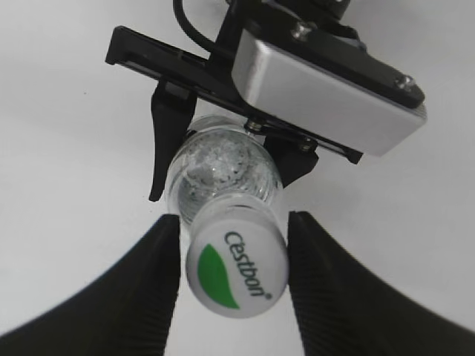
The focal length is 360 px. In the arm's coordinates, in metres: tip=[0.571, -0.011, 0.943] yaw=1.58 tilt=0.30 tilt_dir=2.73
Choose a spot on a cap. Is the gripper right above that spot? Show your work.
Cap: at (236, 273)
Going straight down, the gripper lands at: (235, 240)
Offset right in the picture ~ -0.002 m
Offset up in the picture ~ -0.004 m
Picture right, in the arm's axes = (cos(yaw), sin(yaw)) = (cos(1.58), sin(1.58)) = (-0.009, 1.000)
Picture up, in the arm's axes = (-sin(yaw), cos(yaw)) = (-1.000, -0.009)
Move = offset right * picture right + offset up * picture up = -0.002 * (-0.009, 1.000) + (-0.004) * (-1.000, -0.009) = (0.004, -0.002) m
Goal = tip + move = (0.571, -0.011) + (0.004, -0.002) = (0.575, -0.013) m
Length of the move = sqrt(0.004**2 + (-0.002)**2) = 0.004 m
Lined up (within 0.02 m)? 0.004 < 0.02, so yes
